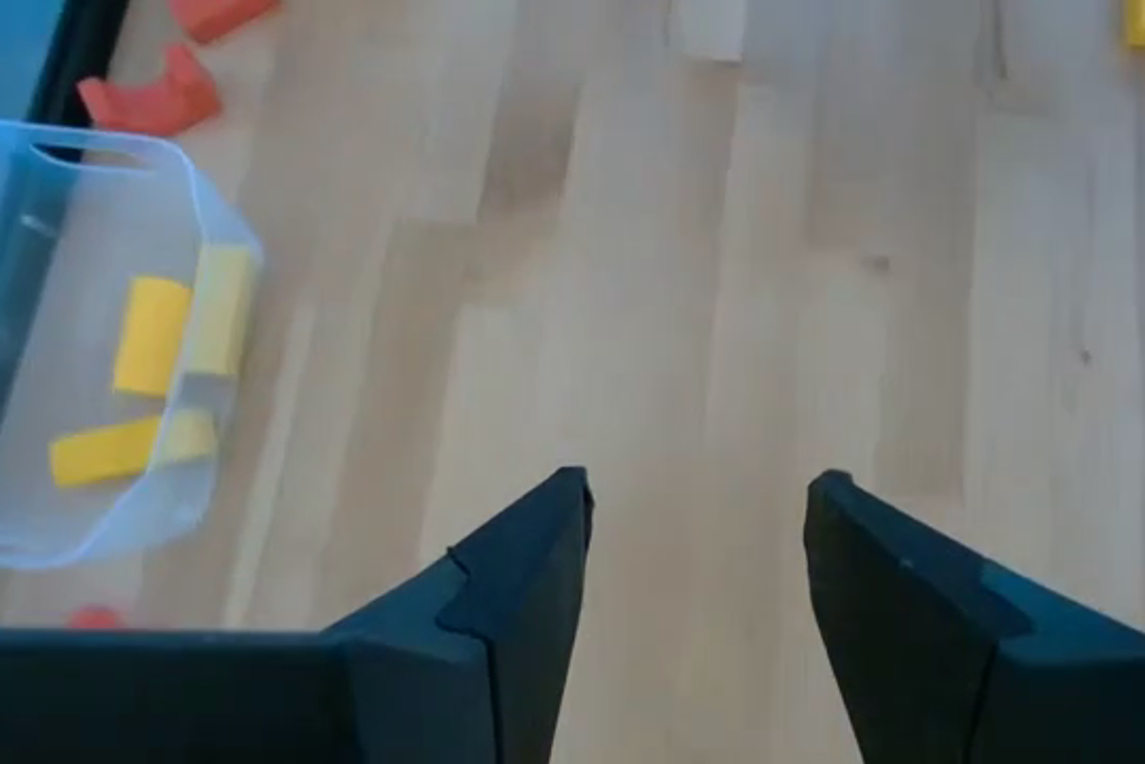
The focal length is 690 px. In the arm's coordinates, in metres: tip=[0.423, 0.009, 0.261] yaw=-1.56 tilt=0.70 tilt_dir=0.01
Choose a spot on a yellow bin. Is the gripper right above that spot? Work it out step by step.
Yellow bin: at (73, 383)
Going straight down, the gripper lands at: (650, 601)
Offset right in the picture: about -0.322 m
Offset up in the picture: about 0.115 m
Picture right, in the arm's axes = (cos(yaw), sin(yaw)) = (cos(-1.56), sin(-1.56)) = (0.011, -1.000)
Picture up, in the arm's axes = (-sin(yaw), cos(yaw)) = (1.000, 0.011)
Move = offset right * picture right + offset up * picture up = -0.322 * (0.011, -1.000) + 0.115 * (1.000, 0.011) = (0.111, 0.323) m
Goal = tip + move = (0.423, 0.009) + (0.111, 0.323) = (0.534, 0.332) m
Distance to move = sqrt(0.111^2 + 0.323^2) = 0.342 m
Lined up (within 0.02 m)? 0.342 >= 0.02, so no
